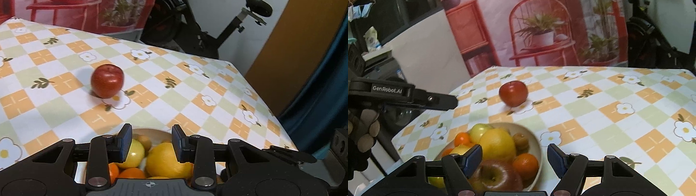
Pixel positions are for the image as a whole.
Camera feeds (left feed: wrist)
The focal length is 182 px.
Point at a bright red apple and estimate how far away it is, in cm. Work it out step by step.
Position in the image: (107, 80)
Endpoints: (107, 63), (107, 98)
Span in the image = 98 - 63 = 35 px
Actual span ≈ 6.3 cm
Depth = focal length × actual span / span in the image = 182 × 6.3 / 35 = 32.8 cm
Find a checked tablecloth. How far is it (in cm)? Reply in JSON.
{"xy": [33, 96], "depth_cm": 27.9}
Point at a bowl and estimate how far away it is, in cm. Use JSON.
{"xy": [152, 130], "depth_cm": 28.4}
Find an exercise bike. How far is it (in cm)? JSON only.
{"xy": [190, 30], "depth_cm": 134.0}
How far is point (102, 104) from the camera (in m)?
0.327
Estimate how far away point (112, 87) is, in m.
0.312
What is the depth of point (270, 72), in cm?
81.8
